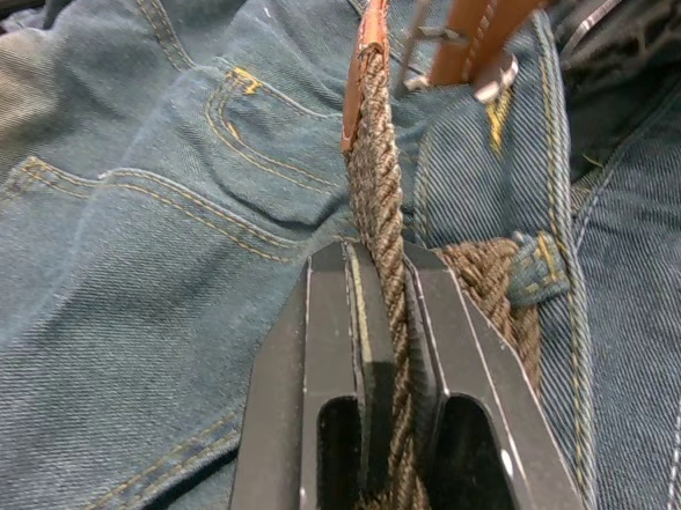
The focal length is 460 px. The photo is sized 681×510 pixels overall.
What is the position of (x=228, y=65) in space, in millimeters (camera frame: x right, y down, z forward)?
(-50, -85, 203)

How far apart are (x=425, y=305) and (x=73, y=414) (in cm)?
10.4

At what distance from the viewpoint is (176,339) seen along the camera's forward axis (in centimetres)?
13.0

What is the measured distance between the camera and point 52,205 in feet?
0.579

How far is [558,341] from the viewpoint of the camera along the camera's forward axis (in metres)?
0.089

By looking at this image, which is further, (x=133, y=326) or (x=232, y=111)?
(x=232, y=111)

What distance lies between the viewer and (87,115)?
0.635ft

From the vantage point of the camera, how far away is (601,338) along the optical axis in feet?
0.365

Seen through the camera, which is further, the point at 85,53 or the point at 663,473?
the point at 85,53

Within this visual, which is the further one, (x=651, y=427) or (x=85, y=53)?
(x=85, y=53)

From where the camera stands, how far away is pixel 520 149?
0.334ft

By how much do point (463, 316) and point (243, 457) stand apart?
35mm

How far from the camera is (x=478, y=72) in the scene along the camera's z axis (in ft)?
0.368

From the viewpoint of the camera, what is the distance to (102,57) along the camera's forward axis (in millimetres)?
191

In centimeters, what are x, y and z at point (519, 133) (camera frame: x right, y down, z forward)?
(4.1, -2.8, 10.3)

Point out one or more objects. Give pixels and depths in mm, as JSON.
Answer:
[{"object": "braided belt", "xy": [376, 199], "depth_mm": 79}]

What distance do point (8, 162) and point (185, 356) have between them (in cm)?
12.0

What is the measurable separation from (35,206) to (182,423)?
0.379 ft
